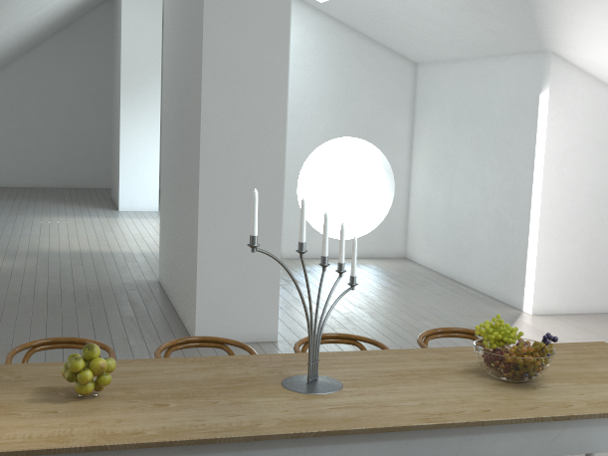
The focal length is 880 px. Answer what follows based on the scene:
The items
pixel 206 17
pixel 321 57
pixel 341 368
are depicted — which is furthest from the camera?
pixel 321 57

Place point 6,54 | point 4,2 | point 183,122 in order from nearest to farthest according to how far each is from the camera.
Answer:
point 183,122 < point 4,2 < point 6,54

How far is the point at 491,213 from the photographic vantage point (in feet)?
31.9

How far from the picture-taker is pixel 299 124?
11.4m

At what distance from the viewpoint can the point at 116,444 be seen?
10.0 feet

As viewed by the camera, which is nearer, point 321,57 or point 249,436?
point 249,436

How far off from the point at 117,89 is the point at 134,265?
640 cm

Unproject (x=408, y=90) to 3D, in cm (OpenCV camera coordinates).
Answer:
(139, -184, 1174)

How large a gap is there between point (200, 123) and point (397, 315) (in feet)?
9.48

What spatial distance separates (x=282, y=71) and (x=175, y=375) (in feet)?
12.7

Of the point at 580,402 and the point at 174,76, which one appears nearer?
the point at 580,402

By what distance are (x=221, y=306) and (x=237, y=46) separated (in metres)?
2.12

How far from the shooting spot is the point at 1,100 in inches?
743

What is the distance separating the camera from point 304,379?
3.79m

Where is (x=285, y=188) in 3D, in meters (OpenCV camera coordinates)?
(-0.25, -0.51, 11.48)

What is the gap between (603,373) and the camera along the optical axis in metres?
4.12

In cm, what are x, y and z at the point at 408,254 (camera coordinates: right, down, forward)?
(142, 36, 1199)

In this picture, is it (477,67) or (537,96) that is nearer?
(537,96)

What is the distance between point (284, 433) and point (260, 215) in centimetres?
418

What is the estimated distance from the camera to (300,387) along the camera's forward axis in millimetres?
3706

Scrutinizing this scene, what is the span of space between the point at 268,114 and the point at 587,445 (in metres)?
4.27

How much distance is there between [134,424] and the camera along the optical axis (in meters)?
3.23

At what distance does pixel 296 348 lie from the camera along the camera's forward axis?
184 inches
